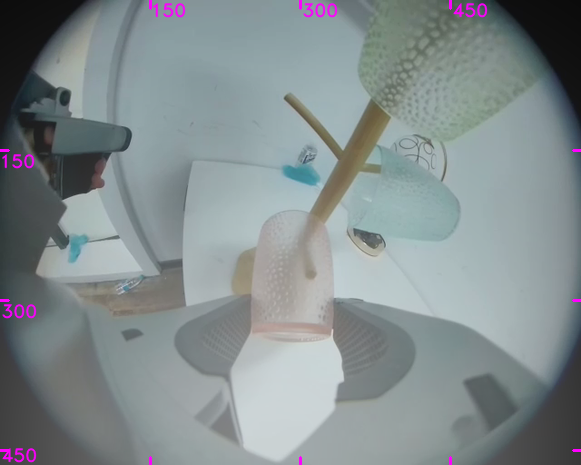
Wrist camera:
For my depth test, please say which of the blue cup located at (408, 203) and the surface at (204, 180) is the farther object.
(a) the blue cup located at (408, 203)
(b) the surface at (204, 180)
b

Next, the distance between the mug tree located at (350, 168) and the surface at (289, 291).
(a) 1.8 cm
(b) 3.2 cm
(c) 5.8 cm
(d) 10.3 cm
d

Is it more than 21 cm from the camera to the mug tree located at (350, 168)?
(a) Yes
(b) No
b

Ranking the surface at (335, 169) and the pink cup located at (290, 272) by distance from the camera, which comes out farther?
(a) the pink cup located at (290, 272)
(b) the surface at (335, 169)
b

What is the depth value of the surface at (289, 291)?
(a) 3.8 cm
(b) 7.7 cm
b

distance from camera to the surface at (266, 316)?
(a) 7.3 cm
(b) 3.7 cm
a

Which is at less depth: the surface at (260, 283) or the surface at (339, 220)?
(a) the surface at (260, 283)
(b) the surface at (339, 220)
a

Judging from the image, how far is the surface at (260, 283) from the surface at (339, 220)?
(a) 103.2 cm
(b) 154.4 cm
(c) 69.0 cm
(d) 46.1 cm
d

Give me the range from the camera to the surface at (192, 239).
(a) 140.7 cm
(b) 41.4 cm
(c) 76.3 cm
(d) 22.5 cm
d

